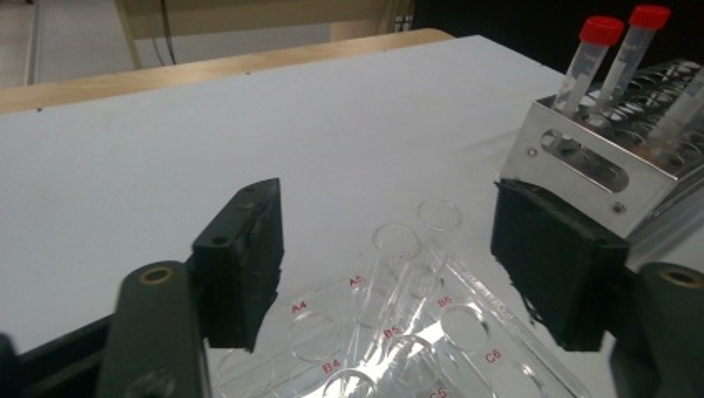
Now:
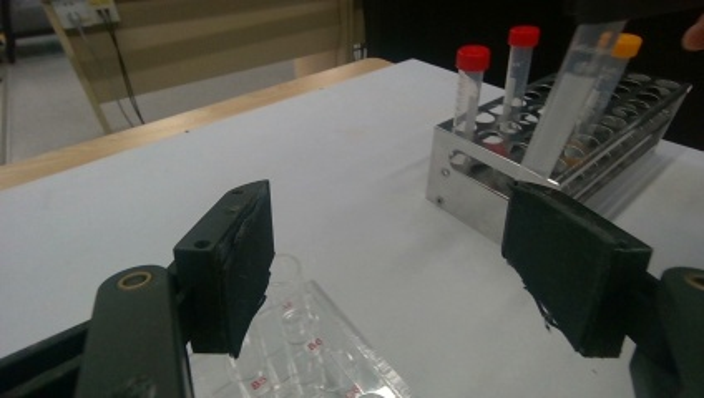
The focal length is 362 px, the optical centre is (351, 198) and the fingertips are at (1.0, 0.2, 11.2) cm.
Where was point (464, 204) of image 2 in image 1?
[549, 186]
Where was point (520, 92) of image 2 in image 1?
[626, 78]
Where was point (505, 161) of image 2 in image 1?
[612, 147]
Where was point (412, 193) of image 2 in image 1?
[485, 169]
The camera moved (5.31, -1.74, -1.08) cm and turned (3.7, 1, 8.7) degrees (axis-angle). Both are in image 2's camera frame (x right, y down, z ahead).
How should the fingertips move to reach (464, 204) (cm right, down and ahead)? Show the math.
Same point in image 1: (549, 186)
Lens distortion: small
With the camera's turn undone = (549, 186) rotated by (-3.7, -1, -8.7) degrees = (538, 180)
Disparity in x = 538 - 464 = 74 px
Pixels from centre = 538 - 351 = 187 px
Depth = (focal length · move right - pixels from centre · move ahead) / disparity = (362 · 5.31 - 187 · (-1.08)) / 74 = (1922.22 - (-201.96)) / 74 = 2124.18 / 74 = 28.7 cm
Right of the camera = (x - centre x) · depth / focal length = (464 - 351) · 28.7 / 362 = 9.0 cm
Down from the camera = (y - centre y) · depth / focal length = (204 - 198) · 28.7 / 362 = 0.5 cm
Offset = (right, down, depth) - fingertips = (9.0, 0.5, 28.7) - (1.0, 0.2, 11.2) = (8.0, 0.3, 17.5) cm
If I closed now, would that point be between the fingertips? no
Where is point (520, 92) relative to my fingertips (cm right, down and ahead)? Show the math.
Same point in image 1: (626, 78)
Lens distortion: small
With the camera's turn undone = (626, 78) rotated by (-3.7, -1, -8.7) degrees = (592, 67)
Disparity in x = 592 - 520 = 72 px
Pixels from centre = 592 - 351 = 241 px
Depth = (focal length · move right - pixels from centre · move ahead) / disparity = (362 · 5.31 - 241 · (-1.08)) / 72 = (1922.22 - (-260.28)) / 72 = 2182.5 / 72 = 30.3 cm
Right of the camera = (x - centre x) · depth / focal length = (520 - 351) · 30.3 / 362 = 14.1 cm
Down from the camera = (y - centre y) · depth / focal length = (92 - 198) · 30.3 / 362 = -8.9 cm
Offset = (right, down, depth) - fingertips = (14.1, -8.9, 30.3) - (1.0, 0.2, 11.2) = (13.1, -9.1, 19.1) cm
If I closed now, would that point be between the fingertips? no
